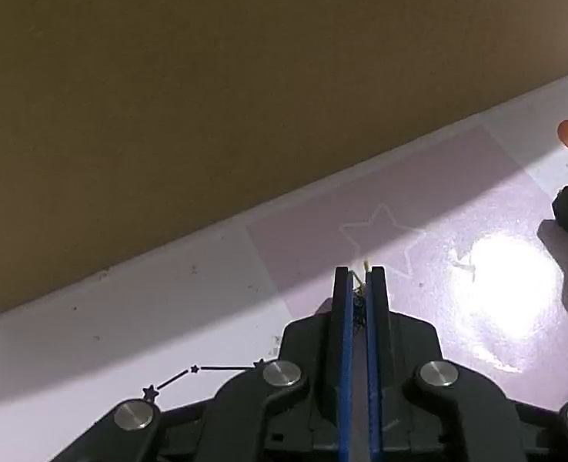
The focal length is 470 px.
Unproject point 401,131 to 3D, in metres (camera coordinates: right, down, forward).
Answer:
(0.038, -0.033, 0.150)

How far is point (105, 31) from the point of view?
7.9 centimetres

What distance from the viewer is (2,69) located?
0.243 feet

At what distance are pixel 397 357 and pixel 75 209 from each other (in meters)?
0.084

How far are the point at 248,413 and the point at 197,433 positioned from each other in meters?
0.011

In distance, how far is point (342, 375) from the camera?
8.4 centimetres

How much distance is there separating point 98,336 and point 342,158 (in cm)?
9.4

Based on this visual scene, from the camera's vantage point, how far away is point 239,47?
0.313ft

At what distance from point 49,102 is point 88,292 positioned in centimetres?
6.9

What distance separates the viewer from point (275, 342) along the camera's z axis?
4.94 inches

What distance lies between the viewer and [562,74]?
16.9 centimetres

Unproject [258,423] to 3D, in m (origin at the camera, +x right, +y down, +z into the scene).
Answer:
(-0.005, 0.031, 0.071)

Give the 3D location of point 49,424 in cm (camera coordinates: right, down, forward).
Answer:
(-6.8, 5.6, 11.4)

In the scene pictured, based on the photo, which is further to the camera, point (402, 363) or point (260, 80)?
point (260, 80)

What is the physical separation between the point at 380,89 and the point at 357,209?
38 mm

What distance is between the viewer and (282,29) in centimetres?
9.6

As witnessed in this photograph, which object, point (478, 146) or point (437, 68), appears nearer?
point (437, 68)

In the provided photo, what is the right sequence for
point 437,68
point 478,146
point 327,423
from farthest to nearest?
point 478,146
point 437,68
point 327,423

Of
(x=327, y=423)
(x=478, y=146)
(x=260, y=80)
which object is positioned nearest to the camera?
(x=327, y=423)

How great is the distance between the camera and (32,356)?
0.126 meters

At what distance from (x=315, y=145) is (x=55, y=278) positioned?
8.9 cm

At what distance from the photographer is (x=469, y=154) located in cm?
15.4
